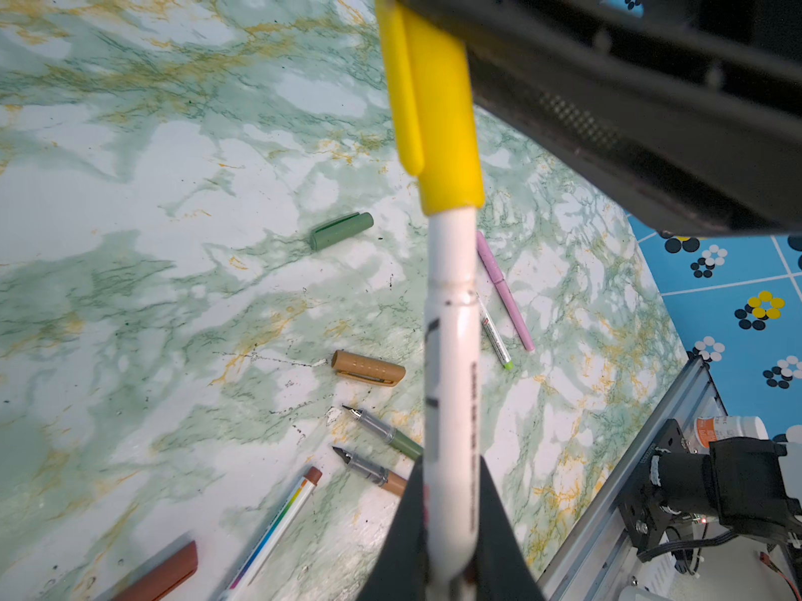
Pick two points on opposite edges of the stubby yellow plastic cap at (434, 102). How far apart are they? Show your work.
Actual size ≈ 1.3 cm
Endpoints: (392, 109), (472, 97)
Size in the image = sqrt((472 - 392)^2 + (109 - 97)^2) = 81 px
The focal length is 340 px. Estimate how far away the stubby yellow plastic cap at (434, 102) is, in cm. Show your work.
Depth = focal length * actual size / size in the image = 340 * 1.3 / 81 = 5.5 cm
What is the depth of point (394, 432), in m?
0.254
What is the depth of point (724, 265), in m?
0.610
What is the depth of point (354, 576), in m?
0.219
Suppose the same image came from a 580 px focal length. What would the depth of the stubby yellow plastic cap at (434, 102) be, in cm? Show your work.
Depth = focal length * actual size / size in the image = 580 * 1.3 / 81 = 9.3 cm
